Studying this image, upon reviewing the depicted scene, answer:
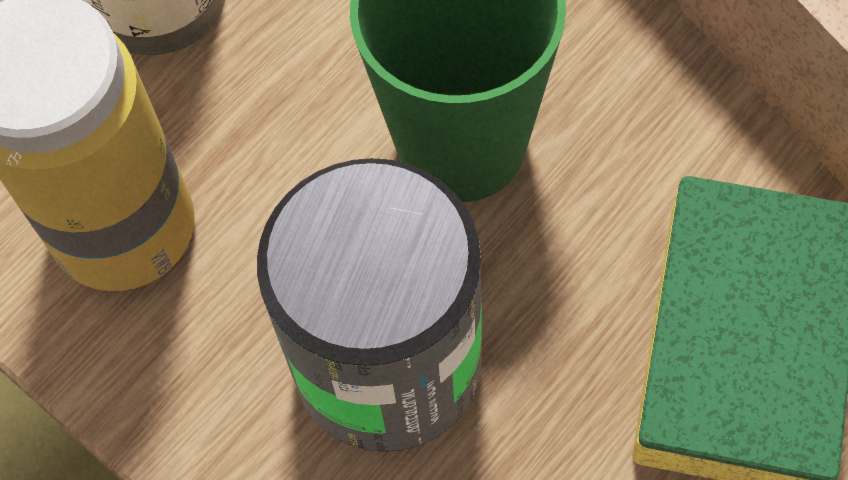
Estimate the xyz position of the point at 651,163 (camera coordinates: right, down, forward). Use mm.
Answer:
(95, -32, 605)

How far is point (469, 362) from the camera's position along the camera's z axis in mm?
519

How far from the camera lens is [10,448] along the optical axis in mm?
1224

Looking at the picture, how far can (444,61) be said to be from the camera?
0.600 metres

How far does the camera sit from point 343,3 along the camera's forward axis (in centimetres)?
64.3

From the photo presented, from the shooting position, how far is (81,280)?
581mm

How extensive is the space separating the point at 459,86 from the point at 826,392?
199 millimetres

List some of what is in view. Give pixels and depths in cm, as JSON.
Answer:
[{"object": "can", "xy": [375, 301], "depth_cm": 46.6}, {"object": "cup", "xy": [460, 63], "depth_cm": 60.2}]

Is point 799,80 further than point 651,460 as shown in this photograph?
Yes

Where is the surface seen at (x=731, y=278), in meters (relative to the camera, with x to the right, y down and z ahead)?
(0.117, 0.015, 0.550)

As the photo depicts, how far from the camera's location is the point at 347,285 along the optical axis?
469mm

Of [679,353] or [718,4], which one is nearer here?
[679,353]

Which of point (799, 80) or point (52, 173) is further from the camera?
point (799, 80)

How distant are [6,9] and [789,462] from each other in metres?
0.316

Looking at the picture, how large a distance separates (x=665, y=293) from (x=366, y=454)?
13.0cm

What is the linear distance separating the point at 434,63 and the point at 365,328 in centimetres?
17.1

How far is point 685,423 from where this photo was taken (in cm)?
52.8

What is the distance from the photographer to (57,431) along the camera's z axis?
1.229 m
